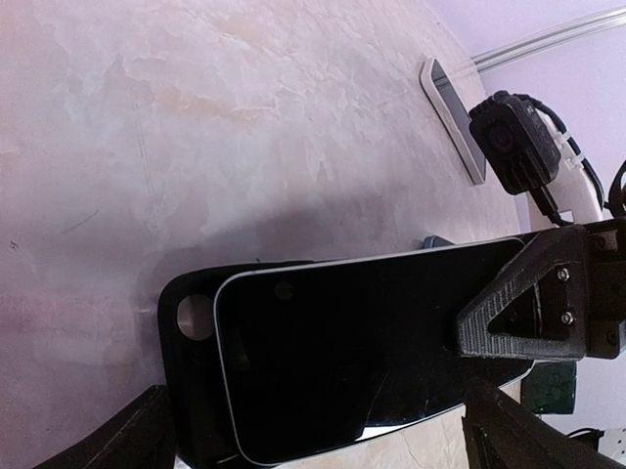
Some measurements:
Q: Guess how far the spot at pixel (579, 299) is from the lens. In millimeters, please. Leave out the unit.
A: 129
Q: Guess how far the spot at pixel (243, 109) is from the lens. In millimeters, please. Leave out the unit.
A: 145
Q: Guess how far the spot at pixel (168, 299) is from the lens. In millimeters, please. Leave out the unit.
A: 103
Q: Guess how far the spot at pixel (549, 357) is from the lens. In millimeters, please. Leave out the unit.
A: 126
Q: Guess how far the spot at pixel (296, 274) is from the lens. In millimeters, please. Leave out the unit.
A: 114
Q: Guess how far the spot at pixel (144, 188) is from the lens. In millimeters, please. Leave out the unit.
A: 107
